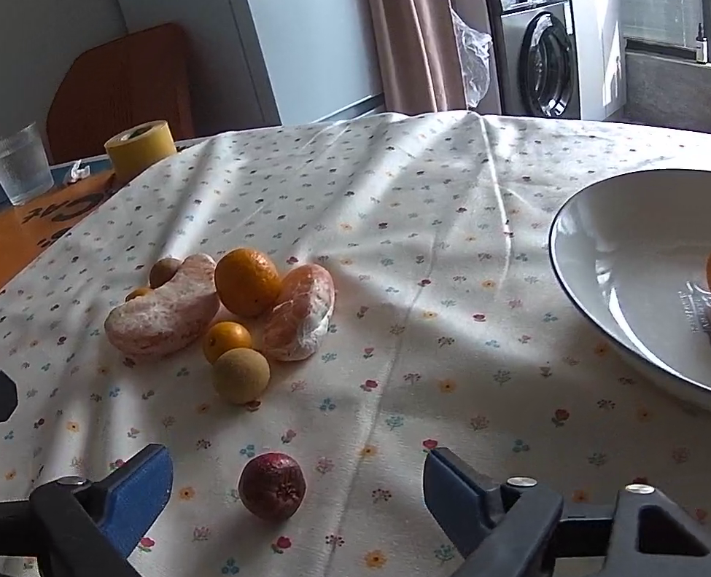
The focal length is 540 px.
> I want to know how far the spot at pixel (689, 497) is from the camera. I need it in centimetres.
~16.8 cm
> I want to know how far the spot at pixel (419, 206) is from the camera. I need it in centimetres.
~39.3 cm
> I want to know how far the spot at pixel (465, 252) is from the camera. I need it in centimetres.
~32.9 cm
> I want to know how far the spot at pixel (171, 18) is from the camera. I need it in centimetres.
~109.7 cm
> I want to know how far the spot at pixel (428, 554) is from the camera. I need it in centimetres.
~17.4 cm
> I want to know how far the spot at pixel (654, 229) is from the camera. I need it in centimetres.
~29.1 cm
